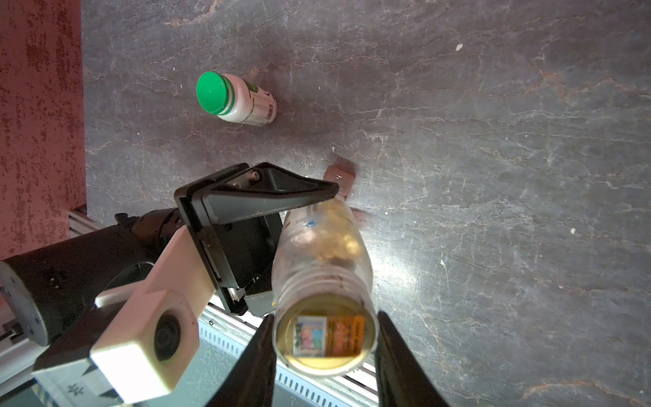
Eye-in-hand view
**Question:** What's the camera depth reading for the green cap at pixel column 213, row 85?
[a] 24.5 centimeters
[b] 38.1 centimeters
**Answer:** a

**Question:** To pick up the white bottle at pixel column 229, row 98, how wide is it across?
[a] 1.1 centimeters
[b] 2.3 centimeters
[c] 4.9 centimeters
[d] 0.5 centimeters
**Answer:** c

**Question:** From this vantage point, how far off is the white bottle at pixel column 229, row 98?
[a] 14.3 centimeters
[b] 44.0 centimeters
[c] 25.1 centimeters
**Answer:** c

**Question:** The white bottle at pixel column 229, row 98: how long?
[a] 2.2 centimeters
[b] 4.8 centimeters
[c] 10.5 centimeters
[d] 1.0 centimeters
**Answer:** c

